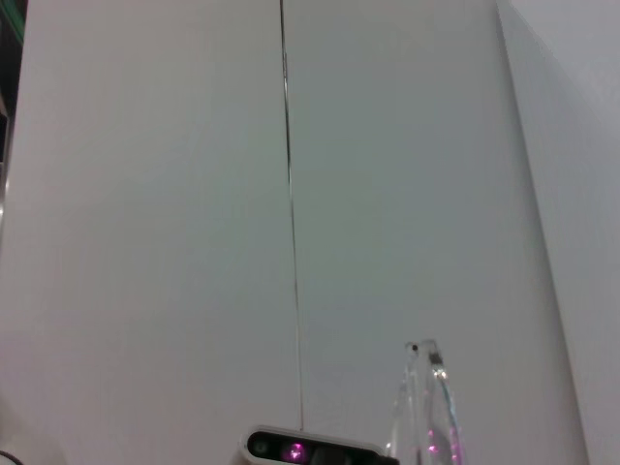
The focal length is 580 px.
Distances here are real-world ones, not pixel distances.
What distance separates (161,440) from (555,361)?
0.538 meters

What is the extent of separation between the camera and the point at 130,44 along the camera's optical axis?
0.840 m

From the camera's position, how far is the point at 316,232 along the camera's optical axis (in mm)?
824

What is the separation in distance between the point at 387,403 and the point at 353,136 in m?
0.377

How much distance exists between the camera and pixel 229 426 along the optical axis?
0.751 m

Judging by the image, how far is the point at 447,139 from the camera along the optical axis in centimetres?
87.3

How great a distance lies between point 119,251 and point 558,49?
2.086 ft

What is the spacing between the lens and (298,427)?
761 millimetres

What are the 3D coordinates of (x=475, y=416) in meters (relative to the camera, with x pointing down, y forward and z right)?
(0.244, 0.792, 0.213)

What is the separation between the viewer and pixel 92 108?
2.689 feet

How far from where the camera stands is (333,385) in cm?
78.0

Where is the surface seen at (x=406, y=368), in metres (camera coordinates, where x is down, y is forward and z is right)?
(0.182, 0.797, 0.122)

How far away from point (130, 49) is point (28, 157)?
205 mm

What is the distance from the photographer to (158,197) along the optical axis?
2.645 feet

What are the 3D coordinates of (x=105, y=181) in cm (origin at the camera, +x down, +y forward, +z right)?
(-7.1, 80.2, -28.7)

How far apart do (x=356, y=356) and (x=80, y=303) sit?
369 mm

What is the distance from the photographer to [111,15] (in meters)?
0.844

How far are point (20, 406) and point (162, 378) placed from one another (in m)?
0.171
